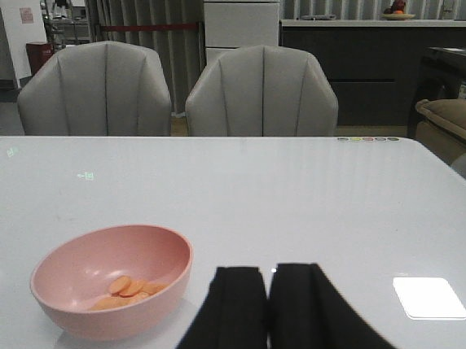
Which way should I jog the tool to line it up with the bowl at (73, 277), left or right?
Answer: left
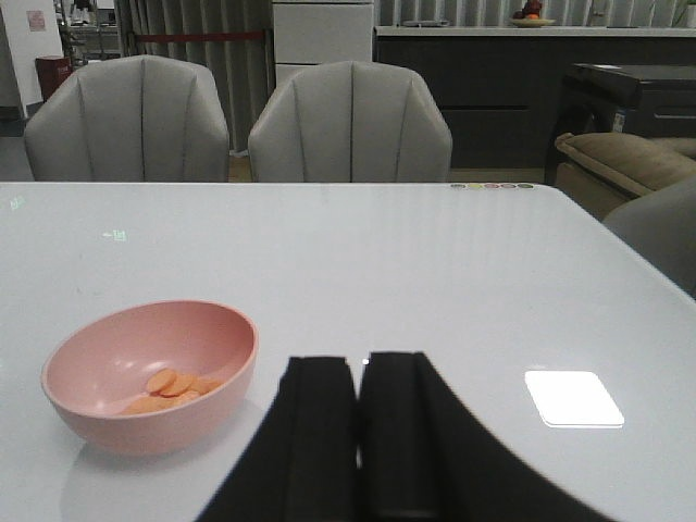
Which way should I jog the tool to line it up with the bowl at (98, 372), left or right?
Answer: left
